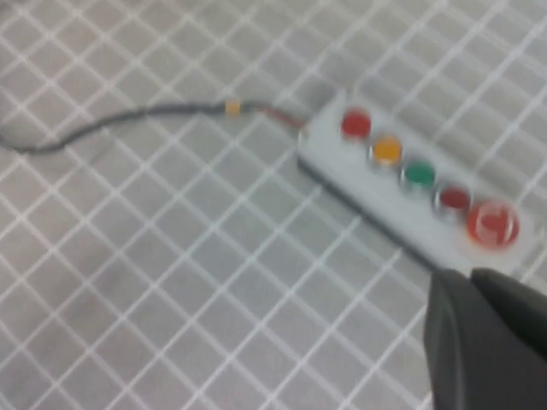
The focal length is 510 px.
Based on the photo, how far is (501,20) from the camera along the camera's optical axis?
55.3cm

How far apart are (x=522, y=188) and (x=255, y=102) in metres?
0.27

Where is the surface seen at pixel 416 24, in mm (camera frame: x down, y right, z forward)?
(-200, 160, 556)

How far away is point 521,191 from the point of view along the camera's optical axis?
1.601ft

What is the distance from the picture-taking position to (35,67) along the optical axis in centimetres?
56.4

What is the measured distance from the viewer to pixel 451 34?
550 mm

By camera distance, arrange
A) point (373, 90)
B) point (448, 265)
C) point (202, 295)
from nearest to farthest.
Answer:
point (448, 265) → point (202, 295) → point (373, 90)

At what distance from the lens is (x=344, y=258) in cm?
47.5

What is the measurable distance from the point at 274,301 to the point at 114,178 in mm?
202

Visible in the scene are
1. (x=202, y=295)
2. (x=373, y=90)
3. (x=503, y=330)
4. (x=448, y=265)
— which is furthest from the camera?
(x=373, y=90)

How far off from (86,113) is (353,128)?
28.2cm

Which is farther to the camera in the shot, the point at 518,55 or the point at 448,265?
the point at 518,55

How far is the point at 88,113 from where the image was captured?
1.778 feet

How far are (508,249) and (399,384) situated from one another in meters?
0.14

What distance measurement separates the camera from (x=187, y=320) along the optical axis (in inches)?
18.28

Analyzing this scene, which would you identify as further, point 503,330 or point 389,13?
point 389,13

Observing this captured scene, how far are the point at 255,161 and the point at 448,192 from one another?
0.617ft

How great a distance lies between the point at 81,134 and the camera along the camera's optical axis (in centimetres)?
53.3

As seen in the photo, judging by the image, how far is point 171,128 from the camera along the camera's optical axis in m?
0.53

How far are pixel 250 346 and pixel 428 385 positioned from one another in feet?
0.50

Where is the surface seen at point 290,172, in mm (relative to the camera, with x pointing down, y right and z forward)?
(-37, 23, 507)

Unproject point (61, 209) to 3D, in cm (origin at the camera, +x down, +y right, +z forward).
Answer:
(-0.1, -19.9, 50.7)

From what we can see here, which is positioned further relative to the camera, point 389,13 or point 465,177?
point 389,13
